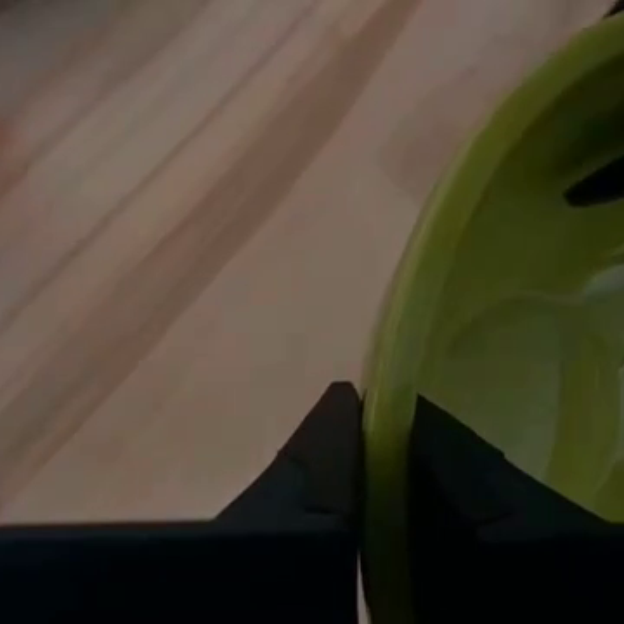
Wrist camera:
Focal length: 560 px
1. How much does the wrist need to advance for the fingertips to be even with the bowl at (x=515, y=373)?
Around 3.1 cm forward.
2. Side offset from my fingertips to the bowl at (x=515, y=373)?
Looks like 3.4 cm to the right.
